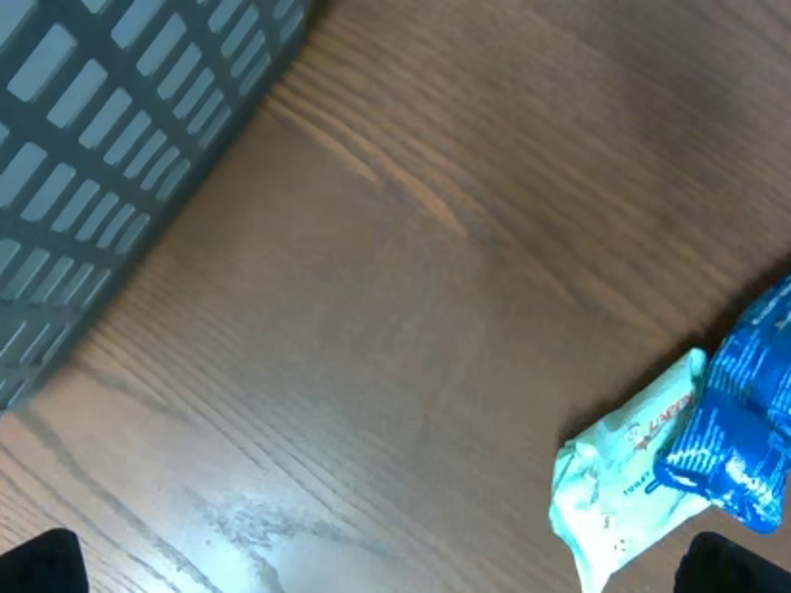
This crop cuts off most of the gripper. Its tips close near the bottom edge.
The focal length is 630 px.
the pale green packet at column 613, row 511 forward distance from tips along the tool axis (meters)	0.184
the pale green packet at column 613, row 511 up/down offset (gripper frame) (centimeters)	down 14.8
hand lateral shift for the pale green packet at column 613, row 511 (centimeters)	right 12.4
